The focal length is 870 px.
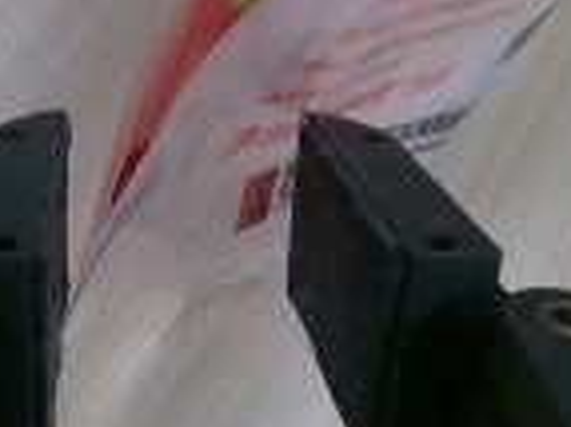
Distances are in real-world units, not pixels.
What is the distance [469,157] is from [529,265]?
26 millimetres

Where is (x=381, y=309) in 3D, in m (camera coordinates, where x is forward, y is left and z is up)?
(0.082, -0.008, -0.009)

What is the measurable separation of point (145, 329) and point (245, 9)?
0.239 feet

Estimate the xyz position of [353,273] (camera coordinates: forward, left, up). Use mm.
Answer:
(89, -6, -6)

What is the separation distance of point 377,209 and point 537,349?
0.068 ft

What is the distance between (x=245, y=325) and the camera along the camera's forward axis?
0.167 metres

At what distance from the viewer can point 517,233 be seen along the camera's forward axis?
197 millimetres

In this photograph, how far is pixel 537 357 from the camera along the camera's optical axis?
73mm

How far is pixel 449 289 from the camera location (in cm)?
8.0

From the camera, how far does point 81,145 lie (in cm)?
17.1

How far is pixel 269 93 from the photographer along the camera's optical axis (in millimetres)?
117

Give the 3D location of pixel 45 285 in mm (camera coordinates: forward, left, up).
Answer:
(79, 23, -7)

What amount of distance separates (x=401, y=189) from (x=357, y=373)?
0.019 meters

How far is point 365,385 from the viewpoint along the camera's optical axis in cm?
8.7

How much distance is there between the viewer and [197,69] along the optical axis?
0.106 meters

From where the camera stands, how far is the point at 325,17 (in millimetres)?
117
